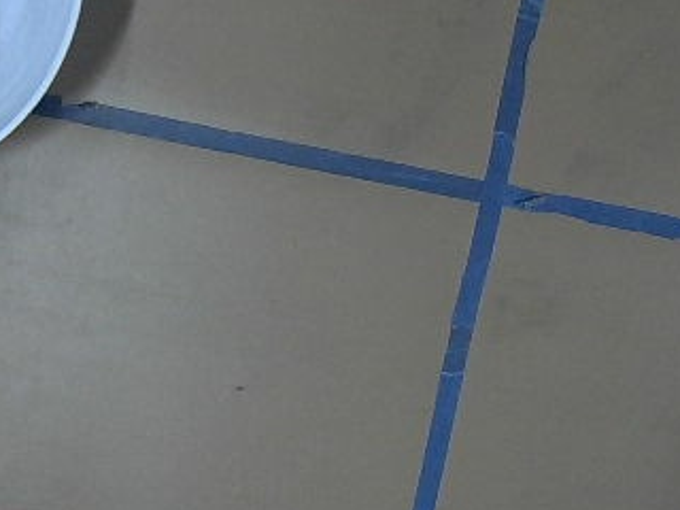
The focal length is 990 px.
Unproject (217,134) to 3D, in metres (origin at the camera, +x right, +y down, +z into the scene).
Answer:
(-0.053, -0.052, 0.429)

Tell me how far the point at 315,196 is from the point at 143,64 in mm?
92

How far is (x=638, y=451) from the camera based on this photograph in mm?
450

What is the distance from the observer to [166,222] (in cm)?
43.8

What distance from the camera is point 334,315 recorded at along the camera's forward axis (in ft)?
1.45

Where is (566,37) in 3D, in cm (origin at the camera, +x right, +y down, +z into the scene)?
(9.6, -9.3, 41.3)

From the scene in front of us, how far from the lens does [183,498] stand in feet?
1.52

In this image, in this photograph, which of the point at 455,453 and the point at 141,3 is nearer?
the point at 141,3

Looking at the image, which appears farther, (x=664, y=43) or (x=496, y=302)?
(x=496, y=302)

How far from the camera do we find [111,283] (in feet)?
1.46

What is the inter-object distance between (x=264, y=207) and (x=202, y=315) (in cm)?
5.6

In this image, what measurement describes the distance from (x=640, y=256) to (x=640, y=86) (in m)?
0.07

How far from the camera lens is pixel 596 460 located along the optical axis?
0.45m

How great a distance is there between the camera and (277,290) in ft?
1.45

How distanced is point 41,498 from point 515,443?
21.8 centimetres

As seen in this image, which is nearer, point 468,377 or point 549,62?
point 549,62

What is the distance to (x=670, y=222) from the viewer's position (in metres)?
0.43

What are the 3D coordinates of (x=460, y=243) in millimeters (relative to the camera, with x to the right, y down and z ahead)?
(53, -5, 434)

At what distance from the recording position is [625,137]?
0.42m

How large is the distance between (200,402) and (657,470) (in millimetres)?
211
